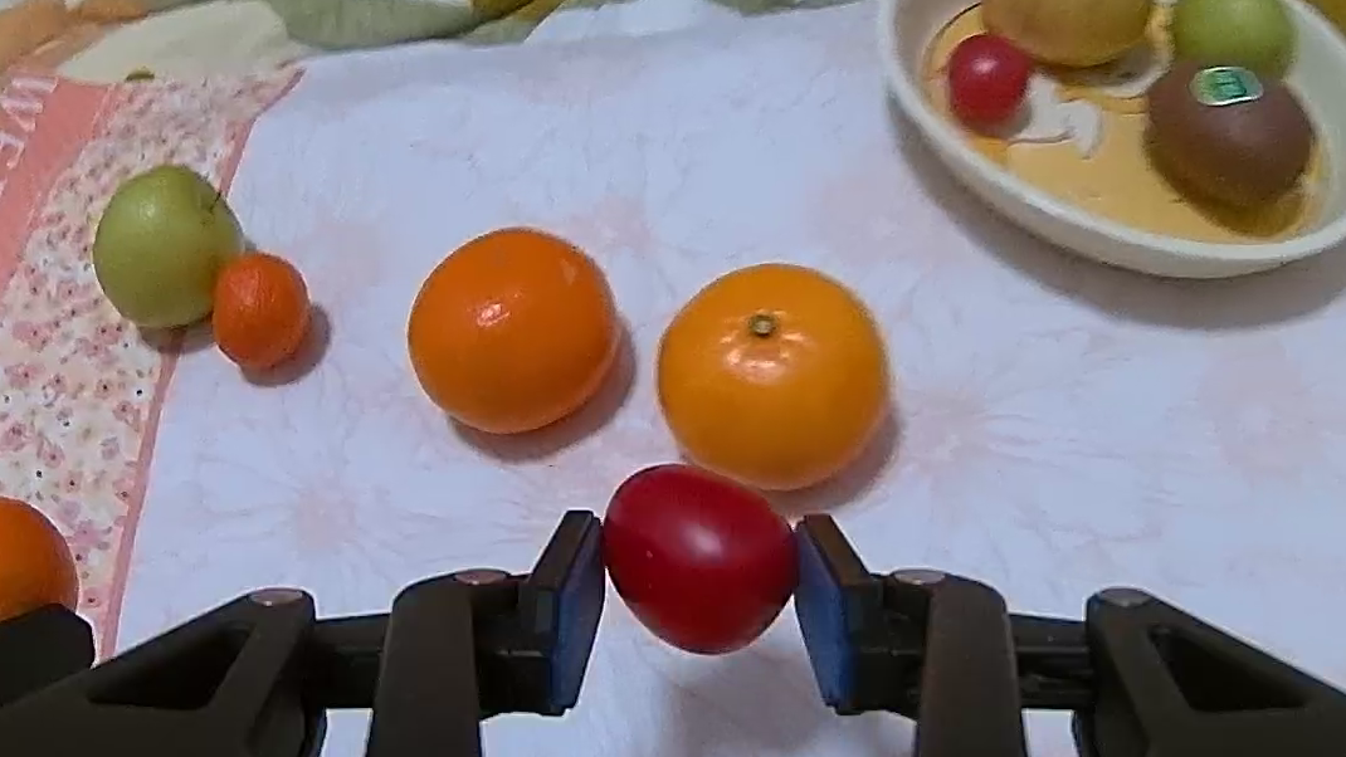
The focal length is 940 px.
Cropping in from just one edge, from which edge, top or bottom, would the green apple near (165, 234) survive longer than the small red fruit near (983, 76)? Top.
Suppose the small red fruit near (983, 76) and a cup placed at the exact middle of the image trade positions. Which way does the cup travel, right or left? Right.
If a plate must go to the right of both the red tomato near (696, 552) and the small red fruit near (983, 76) in the image, which one must it go beside, the red tomato near (696, 552) or the small red fruit near (983, 76)? The small red fruit.
Suppose the picture is drawn on a screen starting at its top row. Which shows up first, the red tomato near (696, 552) or the small red fruit near (983, 76)? The small red fruit.
If the red tomato near (696, 552) is dragged toward the green apple near (165, 234), which side of the red tomato near (696, 552) leads, left or right? Left.
If the image is read out row by row starting from the top, is the red tomato near (696, 552) reached after the green apple near (165, 234)? Yes.
